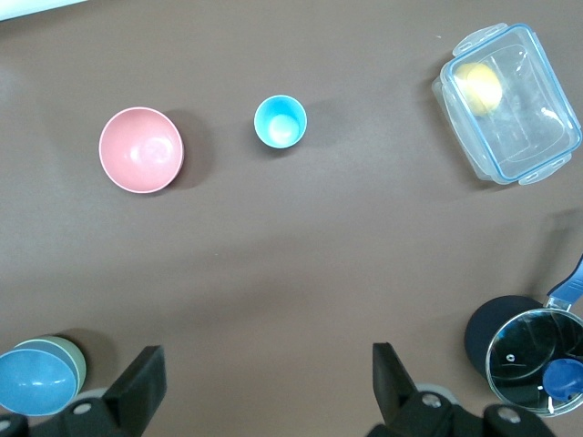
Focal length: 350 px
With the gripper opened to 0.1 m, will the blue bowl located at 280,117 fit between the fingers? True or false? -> True
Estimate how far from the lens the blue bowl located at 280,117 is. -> Around 0.575 m.
